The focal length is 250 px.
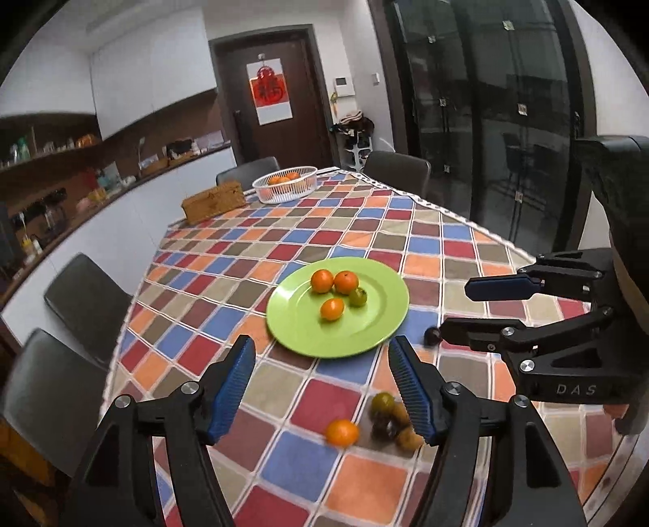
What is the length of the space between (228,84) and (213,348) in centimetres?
240.8

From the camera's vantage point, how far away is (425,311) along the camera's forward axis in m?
0.352

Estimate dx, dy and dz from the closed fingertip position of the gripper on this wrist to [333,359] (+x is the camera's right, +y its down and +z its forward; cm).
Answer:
(1.5, 7.6, 18.6)

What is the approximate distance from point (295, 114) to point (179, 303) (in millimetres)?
2291

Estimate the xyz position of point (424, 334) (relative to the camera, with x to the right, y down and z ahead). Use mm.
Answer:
(135, 78, 303)

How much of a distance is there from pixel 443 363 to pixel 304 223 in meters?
0.523

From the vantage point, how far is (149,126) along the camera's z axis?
4.793 feet

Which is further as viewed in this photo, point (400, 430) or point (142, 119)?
point (142, 119)

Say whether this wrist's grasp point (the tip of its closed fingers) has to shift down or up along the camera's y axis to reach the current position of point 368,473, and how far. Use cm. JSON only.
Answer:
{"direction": "down", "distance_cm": 16.4}

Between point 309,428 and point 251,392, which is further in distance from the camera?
point 251,392

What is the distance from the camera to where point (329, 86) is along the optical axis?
6.095 feet

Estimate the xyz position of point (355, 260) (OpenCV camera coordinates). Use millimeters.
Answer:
(62, -29, 458)

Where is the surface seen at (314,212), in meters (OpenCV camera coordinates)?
(-0.022, -0.190, 0.737)

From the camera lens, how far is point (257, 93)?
6.028ft

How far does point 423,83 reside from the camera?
4.319 ft

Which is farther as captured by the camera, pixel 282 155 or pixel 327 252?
pixel 282 155

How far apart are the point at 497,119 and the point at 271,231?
4.492 ft

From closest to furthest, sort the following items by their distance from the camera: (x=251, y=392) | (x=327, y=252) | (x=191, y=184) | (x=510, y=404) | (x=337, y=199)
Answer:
1. (x=510, y=404)
2. (x=251, y=392)
3. (x=327, y=252)
4. (x=337, y=199)
5. (x=191, y=184)

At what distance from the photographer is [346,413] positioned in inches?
9.92

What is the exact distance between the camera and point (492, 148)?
1.068 meters

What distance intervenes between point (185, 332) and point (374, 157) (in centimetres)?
90.6

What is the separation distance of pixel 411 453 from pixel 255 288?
38.9 cm

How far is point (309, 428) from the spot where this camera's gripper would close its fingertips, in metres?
0.178

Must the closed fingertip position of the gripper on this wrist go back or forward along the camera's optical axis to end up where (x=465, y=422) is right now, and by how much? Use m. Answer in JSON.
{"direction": "back", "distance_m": 0.072}

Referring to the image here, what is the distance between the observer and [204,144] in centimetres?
173.6

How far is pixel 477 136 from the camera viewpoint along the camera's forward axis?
1136 mm

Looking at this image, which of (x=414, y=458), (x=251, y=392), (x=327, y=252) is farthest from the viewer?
(x=327, y=252)
